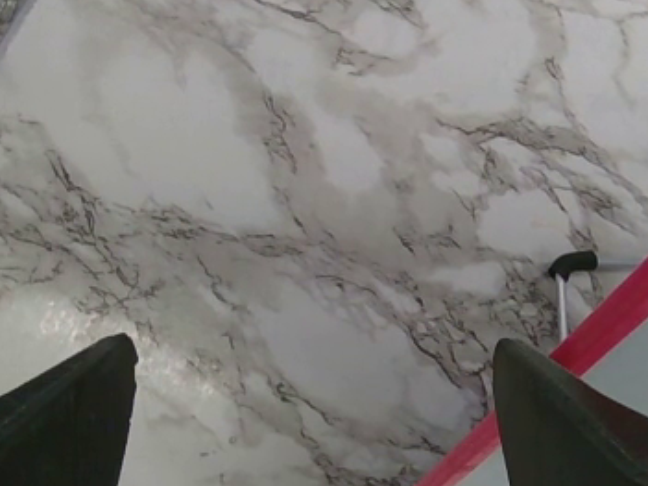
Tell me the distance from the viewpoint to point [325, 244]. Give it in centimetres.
Point [325, 244] sits about 34.8 centimetres away.
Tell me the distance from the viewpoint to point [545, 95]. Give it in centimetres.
Point [545, 95] sits about 39.8 centimetres away.
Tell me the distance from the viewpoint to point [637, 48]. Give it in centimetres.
Point [637, 48] sits about 42.1 centimetres away.
